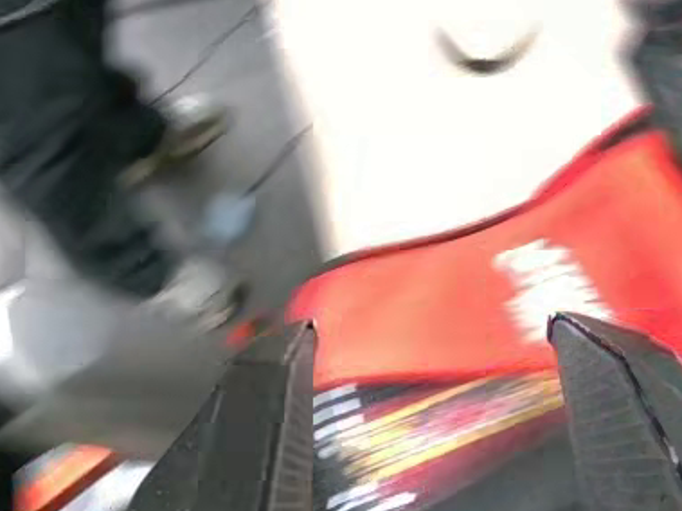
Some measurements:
Is the surface at (461, 421) farther from the camera than the surface at (18, 430)? (Y/N)

N

Based on this photo, what's the distance between the surface at (515, 20) and the surface at (583, 81)? In meters, please.

0.050 metres

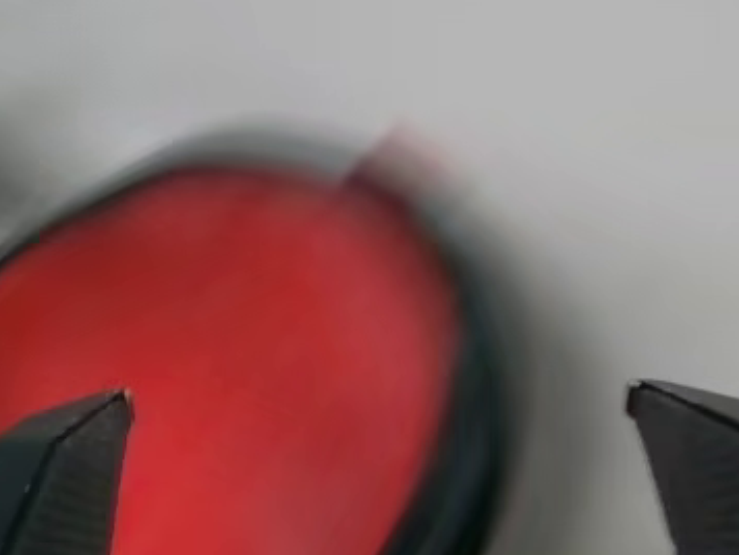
Is the surface at (683, 504) farther from the camera than the surface at (30, 545)? (Y/N)

Y

Based on this photo, what's the distance between the surface at (131, 194) and the surface at (34, 227)? In meters, please.

0.044 metres

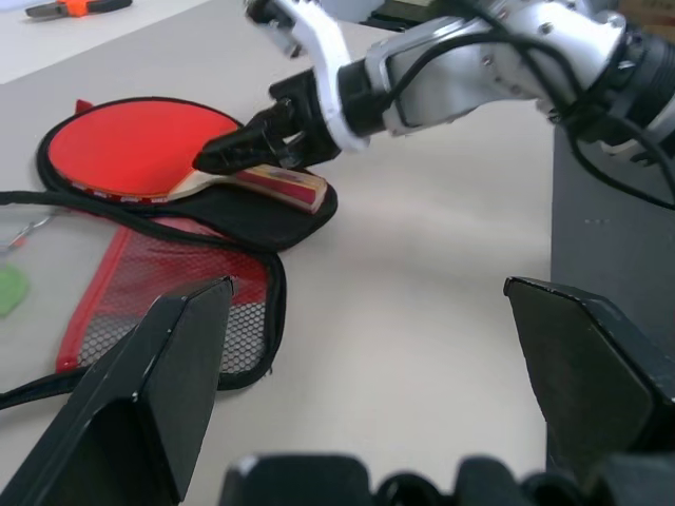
Is the surface at (485, 275) farther from the camera than the surface at (625, 94)? (Y/N)

Y

Based on this photo, what's the distance between the surface at (643, 43) and the surface at (275, 237)? In meters, please.

0.249 metres

